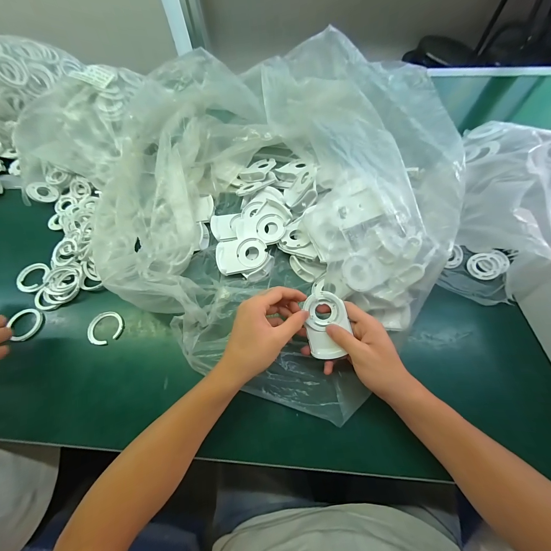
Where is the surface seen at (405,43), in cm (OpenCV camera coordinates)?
(85.5, -153.0, 161.6)

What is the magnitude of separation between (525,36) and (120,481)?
2.000 metres

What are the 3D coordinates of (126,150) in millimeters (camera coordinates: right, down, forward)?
(-294, -247, 482)

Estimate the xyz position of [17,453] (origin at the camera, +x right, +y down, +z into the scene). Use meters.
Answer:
(-0.390, 0.269, 0.370)

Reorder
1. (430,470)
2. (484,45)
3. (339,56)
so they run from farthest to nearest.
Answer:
1. (484,45)
2. (339,56)
3. (430,470)

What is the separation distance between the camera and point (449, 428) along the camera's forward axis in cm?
25.0

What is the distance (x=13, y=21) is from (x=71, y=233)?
1.502 m

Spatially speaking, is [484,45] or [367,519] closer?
[367,519]

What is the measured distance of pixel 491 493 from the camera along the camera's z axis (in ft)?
0.802

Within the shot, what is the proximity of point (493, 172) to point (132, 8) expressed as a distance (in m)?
1.967

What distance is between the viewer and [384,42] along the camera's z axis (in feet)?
5.556

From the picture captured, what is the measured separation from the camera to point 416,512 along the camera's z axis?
40.1 cm

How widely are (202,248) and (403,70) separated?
0.698m

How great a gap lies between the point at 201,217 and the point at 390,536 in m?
0.592

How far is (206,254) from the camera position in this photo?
0.425 metres

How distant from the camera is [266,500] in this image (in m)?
0.412

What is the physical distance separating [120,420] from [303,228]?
38.9 cm

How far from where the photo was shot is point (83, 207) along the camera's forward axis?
0.478 m

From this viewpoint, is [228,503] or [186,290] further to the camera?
[228,503]

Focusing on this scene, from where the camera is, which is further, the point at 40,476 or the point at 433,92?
the point at 433,92

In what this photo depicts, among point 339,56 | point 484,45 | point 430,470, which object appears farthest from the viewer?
point 484,45

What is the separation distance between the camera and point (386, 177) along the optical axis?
369 millimetres

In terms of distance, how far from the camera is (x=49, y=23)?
3.996 ft
